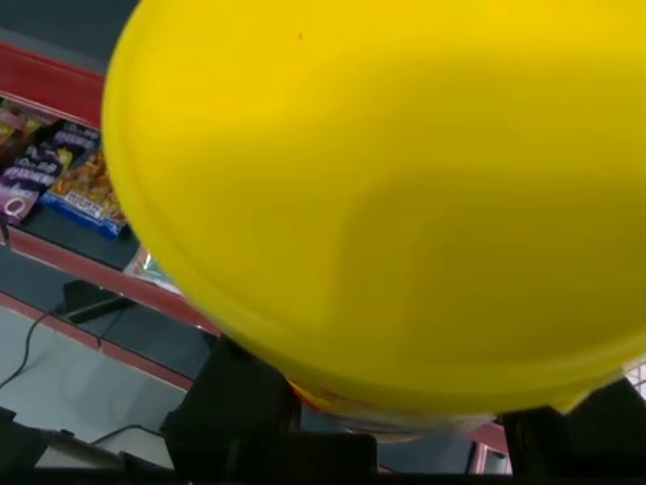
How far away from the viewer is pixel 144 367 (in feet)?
3.467

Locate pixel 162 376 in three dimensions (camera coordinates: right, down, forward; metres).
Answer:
(-0.368, 0.308, 1.043)

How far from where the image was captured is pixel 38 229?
749 millimetres

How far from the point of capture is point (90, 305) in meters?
1.088

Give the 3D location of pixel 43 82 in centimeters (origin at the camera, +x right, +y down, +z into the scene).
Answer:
(-19.8, -11.3, 32.8)

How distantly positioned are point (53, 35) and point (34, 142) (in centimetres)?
61.0

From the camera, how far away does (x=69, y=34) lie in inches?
13.25

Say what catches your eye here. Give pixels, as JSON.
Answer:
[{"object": "yellow-lidded can", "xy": [439, 189]}]

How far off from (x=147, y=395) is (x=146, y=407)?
0.092 ft

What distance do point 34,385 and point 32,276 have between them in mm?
276

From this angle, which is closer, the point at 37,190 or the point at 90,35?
the point at 90,35

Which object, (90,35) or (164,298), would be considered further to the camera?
(164,298)

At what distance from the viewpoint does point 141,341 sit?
106.6 cm

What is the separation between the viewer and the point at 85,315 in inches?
43.22

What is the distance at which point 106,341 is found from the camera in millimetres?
1077

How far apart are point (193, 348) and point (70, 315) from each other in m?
0.310

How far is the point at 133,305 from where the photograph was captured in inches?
43.61
